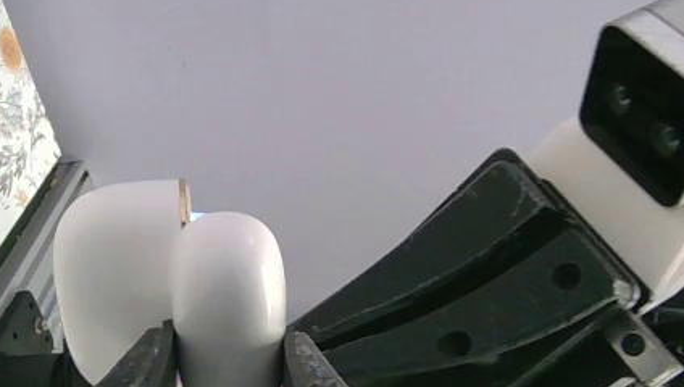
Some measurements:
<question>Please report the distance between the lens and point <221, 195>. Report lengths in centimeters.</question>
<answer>That's 79.1 centimeters.</answer>
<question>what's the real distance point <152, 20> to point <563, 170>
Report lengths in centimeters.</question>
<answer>Straight line: 54.9 centimeters.</answer>
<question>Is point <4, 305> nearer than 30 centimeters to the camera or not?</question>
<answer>No</answer>
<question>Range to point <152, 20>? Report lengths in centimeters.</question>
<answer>Maybe 68.0 centimeters.</answer>
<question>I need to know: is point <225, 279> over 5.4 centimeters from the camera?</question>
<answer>Yes</answer>
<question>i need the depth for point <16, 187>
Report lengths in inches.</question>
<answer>Looks like 23.7 inches.</answer>
